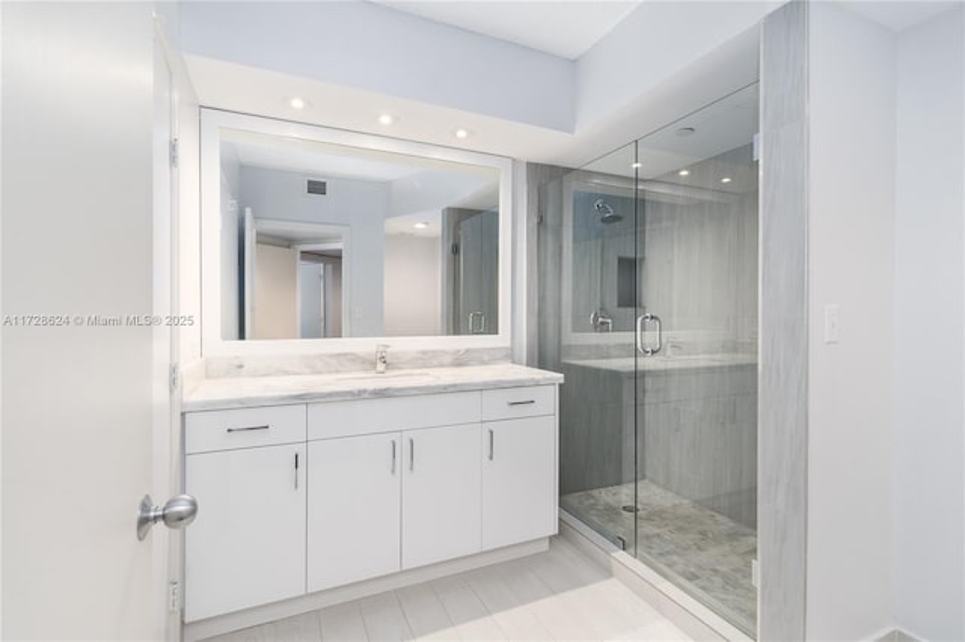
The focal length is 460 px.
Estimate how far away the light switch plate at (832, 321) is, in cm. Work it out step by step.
Endpoints: (831, 304), (831, 344)
Actual size ≈ 13.0 cm
Apparent size = 344 - 304 = 40 px
Depth = focal length · actual size / apparent size = 460 · 13.0 / 40 = 149.5 cm
